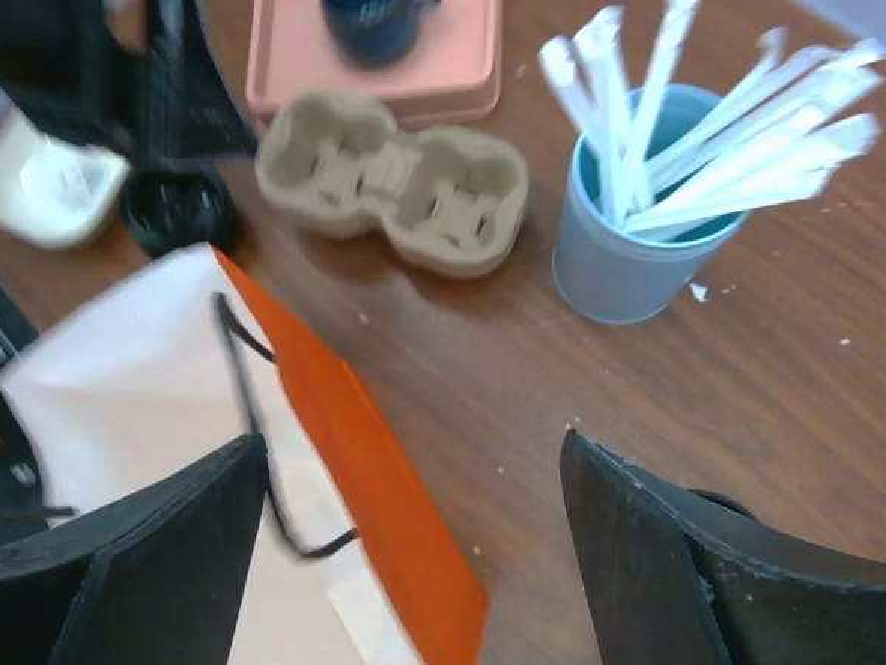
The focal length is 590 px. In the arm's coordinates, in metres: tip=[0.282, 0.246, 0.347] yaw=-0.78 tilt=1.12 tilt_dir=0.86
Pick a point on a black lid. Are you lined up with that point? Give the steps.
Black lid: pixel (172, 211)
Where the gripper would land if lowered vertically: (472, 493)
Error right in the picture ≈ -0.252 m
Error up in the picture ≈ 0.238 m
Picture right, in the arm's axes = (cos(yaw), sin(yaw)) = (cos(-0.78), sin(-0.78)) = (0.711, -0.703)
Picture up, in the arm's axes = (-sin(yaw), cos(yaw)) = (0.703, 0.711)
Move = error right × picture right + error up × picture up = -0.252 × (0.711, -0.703) + 0.238 × (0.703, 0.711) = (-0.012, 0.346) m
Goal = tip + move = (0.282, 0.246) + (-0.012, 0.346) = (0.270, 0.592) m
Distance to move = √((-0.012)² + 0.346²) = 0.346 m
Lined up (within 0.02 m)? 0.346 ≥ 0.02, so no
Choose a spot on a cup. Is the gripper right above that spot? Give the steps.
Cup: pixel (617, 277)
Where the gripper would land if lowered vertically: (472, 493)
Error right in the picture ≈ 0.104 m
Error up in the picture ≈ 0.137 m
Picture right, in the arm's axes = (cos(yaw), sin(yaw)) = (cos(-0.78), sin(-0.78)) = (0.711, -0.703)
Picture up, in the arm's axes = (-sin(yaw), cos(yaw)) = (0.703, 0.711)
Move = error right × picture right + error up × picture up = 0.104 × (0.711, -0.703) + 0.137 × (0.703, 0.711) = (0.170, 0.024) m
Goal = tip + move = (0.282, 0.246) + (0.170, 0.024) = (0.452, 0.270) m
Distance to move = √(0.170² + 0.024²) = 0.172 m
Lined up (within 0.02 m)? 0.172 ≥ 0.02, so no
